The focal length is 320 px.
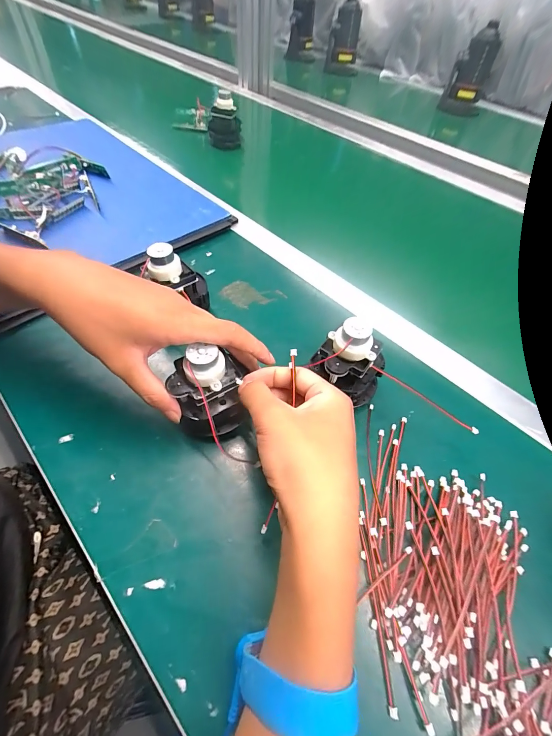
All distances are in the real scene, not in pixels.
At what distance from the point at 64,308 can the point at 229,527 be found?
199 mm

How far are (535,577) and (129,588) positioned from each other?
11.83 inches

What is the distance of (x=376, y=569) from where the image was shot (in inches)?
9.12

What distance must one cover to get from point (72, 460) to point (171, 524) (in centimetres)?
10.5

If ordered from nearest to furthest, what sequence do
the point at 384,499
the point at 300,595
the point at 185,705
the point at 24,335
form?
1. the point at 300,595
2. the point at 185,705
3. the point at 384,499
4. the point at 24,335

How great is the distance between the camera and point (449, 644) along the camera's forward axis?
0.202 m

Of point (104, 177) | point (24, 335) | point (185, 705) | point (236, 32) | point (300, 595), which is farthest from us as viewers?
point (236, 32)

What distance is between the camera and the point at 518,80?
890 mm

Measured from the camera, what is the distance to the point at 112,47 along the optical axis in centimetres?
109.2

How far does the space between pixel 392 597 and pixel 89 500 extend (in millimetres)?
239

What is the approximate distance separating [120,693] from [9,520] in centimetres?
20.4

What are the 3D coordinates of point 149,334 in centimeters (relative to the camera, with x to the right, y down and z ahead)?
(-8.8, -2.3, 21.9)

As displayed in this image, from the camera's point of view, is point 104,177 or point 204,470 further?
point 104,177

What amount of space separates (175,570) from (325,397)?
0.167 m

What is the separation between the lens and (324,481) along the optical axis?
0.543 ft

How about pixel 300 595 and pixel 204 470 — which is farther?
pixel 204 470

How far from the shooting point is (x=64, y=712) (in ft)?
0.917

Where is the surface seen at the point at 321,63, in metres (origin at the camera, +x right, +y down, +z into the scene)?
(0.156, -1.031, 1.071)

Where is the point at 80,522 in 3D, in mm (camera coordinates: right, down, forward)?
(-150, 119, 243)

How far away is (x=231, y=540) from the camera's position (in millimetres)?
244

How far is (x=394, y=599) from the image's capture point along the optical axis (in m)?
0.218

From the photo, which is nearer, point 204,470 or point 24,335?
point 204,470

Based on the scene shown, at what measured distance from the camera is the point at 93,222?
46.6cm
